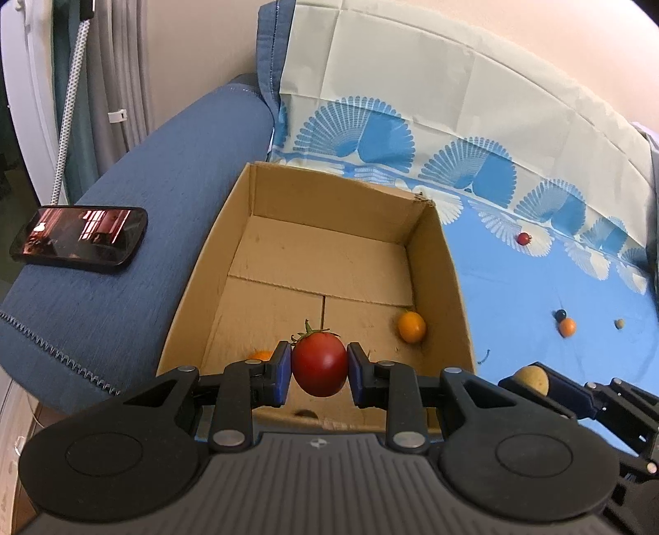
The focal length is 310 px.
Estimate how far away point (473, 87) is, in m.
0.53
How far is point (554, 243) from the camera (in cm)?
65.6
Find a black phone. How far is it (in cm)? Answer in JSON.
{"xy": [94, 238], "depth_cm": 22.7}
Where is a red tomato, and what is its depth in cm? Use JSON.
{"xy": [319, 359], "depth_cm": 12.6}
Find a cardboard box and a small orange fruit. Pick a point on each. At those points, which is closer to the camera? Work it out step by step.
Cardboard box: pixel (337, 253), depth ~ 47.0 cm
Small orange fruit: pixel (410, 324), depth ~ 37.5 cm
Depths: 37.5 < 47.0
Answer: small orange fruit
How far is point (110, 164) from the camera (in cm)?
64.4
